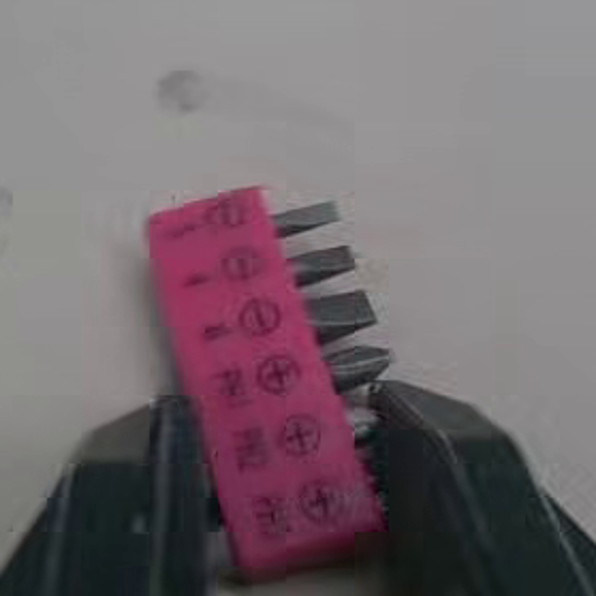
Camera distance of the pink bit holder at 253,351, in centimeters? The depth is 9.7 cm.
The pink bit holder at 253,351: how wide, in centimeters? It's about 1.5 cm across.
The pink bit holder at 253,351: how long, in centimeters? 4.7 cm or so.
